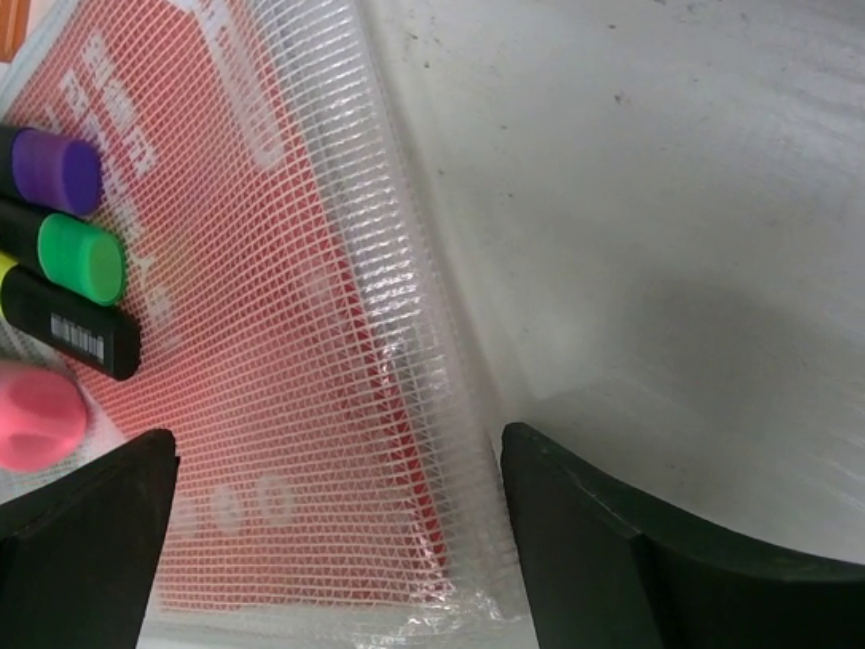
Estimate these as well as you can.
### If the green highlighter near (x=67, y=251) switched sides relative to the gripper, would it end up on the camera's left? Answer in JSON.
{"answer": "no"}

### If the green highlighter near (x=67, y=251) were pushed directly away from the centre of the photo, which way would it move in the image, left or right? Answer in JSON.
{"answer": "left"}

